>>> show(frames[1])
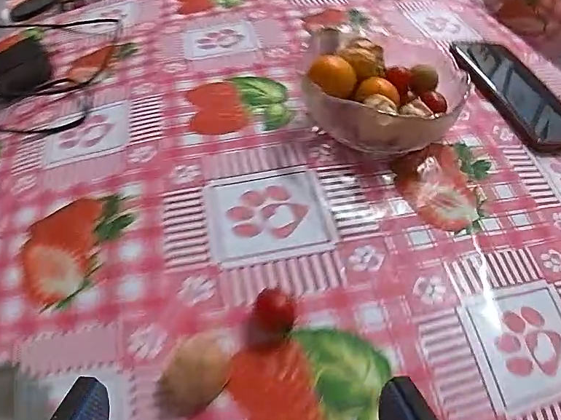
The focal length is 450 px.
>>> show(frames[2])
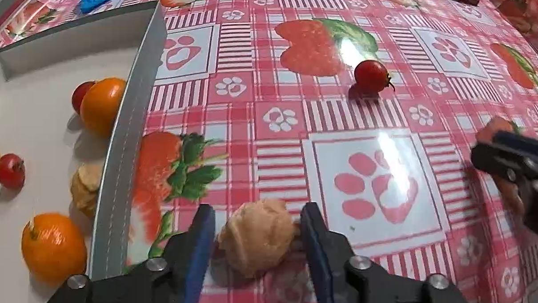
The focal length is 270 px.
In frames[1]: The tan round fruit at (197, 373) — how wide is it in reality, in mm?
Maybe 29 millimetres.
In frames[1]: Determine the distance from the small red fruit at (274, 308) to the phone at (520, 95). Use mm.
approx 305 millimetres
